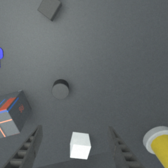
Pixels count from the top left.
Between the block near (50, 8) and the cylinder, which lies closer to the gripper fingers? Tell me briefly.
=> The cylinder is the closer one.
